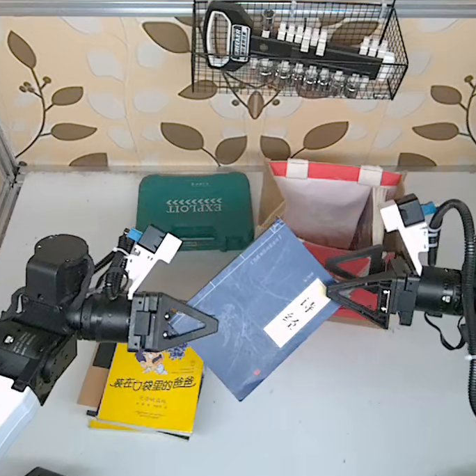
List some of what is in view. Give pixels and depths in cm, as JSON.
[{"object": "green plastic tool case", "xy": [213, 210], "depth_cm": 107.8}, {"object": "black socket wrench set", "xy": [294, 51], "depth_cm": 84.5}, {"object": "black brown cover book", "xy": [91, 391], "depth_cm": 79.1}]
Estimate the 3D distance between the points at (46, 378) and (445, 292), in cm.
45.1
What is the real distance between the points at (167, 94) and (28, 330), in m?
0.69
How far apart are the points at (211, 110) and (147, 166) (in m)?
0.23
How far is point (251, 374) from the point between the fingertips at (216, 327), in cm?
6.9
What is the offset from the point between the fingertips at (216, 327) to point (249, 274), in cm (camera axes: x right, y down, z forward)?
4.0, -6.2, 0.8
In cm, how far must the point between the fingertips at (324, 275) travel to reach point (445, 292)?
14.2
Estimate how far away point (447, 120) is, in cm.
114.9
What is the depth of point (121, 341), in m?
0.58
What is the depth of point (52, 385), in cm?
53.5
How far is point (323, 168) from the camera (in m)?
0.91
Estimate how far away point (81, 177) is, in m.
1.22
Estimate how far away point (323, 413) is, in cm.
87.4
